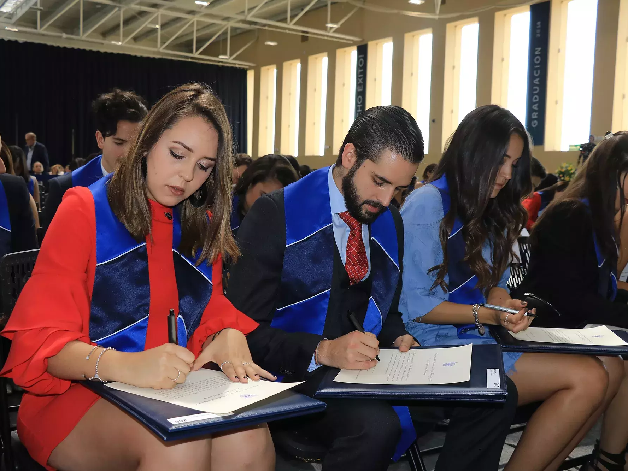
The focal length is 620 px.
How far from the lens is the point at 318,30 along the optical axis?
1303 centimetres

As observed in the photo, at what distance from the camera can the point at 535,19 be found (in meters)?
10.1

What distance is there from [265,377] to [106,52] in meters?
16.4

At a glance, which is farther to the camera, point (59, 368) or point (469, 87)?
point (469, 87)

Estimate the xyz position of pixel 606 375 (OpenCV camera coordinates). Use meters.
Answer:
(0.87, 0.41, 1.83)

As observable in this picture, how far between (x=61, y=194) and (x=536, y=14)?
9345 mm

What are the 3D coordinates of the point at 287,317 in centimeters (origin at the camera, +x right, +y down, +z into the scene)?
(-7, 22, 168)

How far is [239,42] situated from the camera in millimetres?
17366

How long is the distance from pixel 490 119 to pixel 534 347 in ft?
2.49

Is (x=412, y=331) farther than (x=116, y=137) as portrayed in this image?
No

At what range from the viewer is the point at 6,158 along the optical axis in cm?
323

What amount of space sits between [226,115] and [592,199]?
1510mm

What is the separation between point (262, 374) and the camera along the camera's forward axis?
129cm

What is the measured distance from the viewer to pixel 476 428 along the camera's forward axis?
5.49 ft

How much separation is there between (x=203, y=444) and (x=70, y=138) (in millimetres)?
15888

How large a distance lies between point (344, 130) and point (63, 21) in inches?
293

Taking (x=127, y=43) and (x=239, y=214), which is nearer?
(x=239, y=214)

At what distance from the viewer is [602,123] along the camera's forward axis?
30.5 ft

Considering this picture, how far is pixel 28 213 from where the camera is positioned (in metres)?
2.79

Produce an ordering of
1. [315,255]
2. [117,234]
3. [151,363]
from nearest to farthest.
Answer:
[151,363] → [117,234] → [315,255]

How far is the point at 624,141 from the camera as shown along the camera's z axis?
238 centimetres

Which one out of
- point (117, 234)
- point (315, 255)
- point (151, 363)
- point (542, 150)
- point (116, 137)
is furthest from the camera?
point (542, 150)

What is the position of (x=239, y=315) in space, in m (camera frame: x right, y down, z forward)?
(-0.18, 0.20, 1.54)
